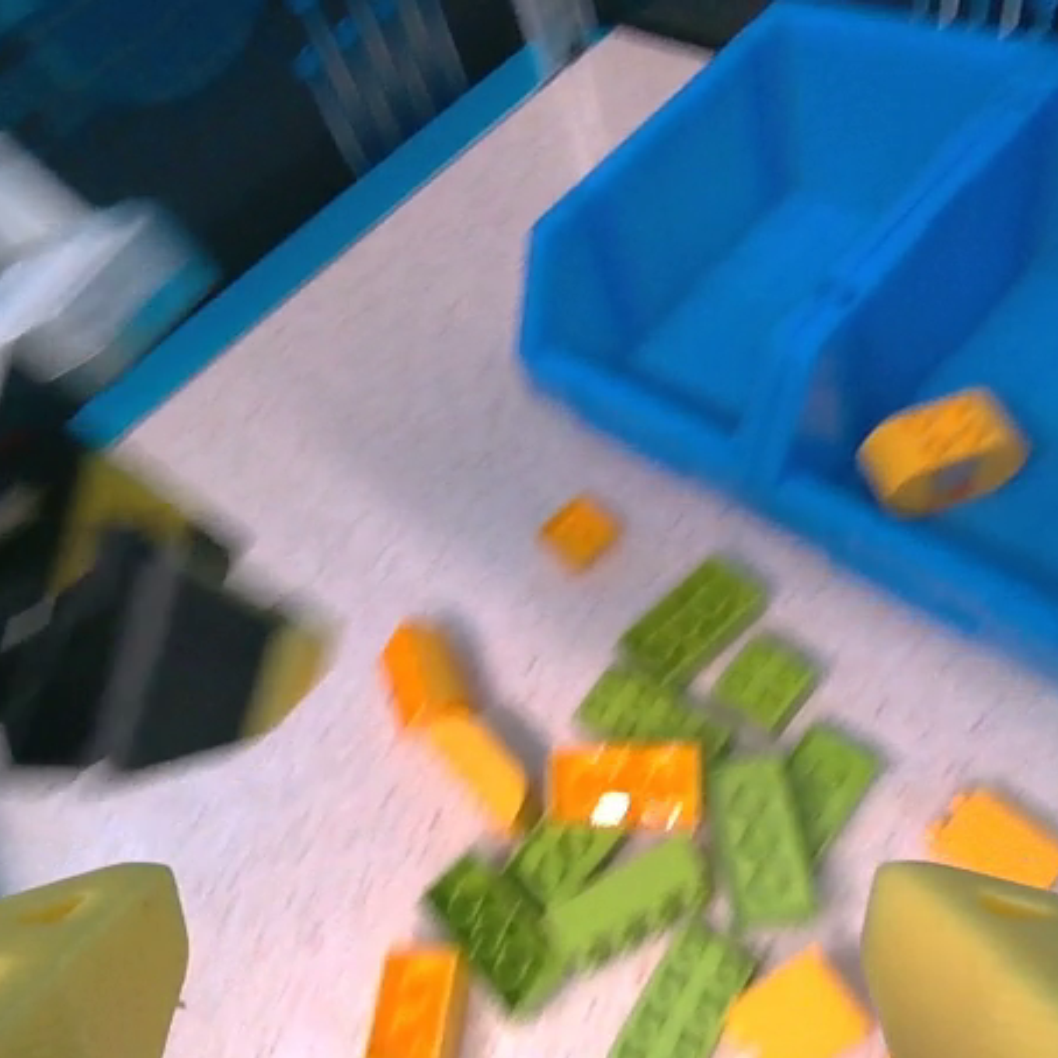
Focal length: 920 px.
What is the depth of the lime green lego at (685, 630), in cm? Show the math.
True size ≈ 6.6 cm
Edge pixels: (643, 669), (748, 573)
Size in the image = √((748 − 643)² + (669 − 573)²) = 142 px
Distance from the camera = focal length × true size / size in the image = 920 × 6.6 / 142 = 42.8 cm
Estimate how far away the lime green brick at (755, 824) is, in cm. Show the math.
True size ≈ 6.2 cm
Edge pixels: (743, 761), (775, 921)
Size in the image = √((775 − 743)² + (921 − 761)²) = 163 px
Distance from the camera = focal length × true size / size in the image = 920 × 6.2 / 163 = 35.0 cm
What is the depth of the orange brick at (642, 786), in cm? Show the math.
True size ≈ 6.3 cm
Edge pixels: (548, 786), (700, 786)
Size in the image = 700 − 548 = 152 px
Distance from the camera = focal length × true size / size in the image = 920 × 6.3 / 152 = 38.1 cm
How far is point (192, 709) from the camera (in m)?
0.214
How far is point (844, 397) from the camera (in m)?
0.402
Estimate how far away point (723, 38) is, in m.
0.661
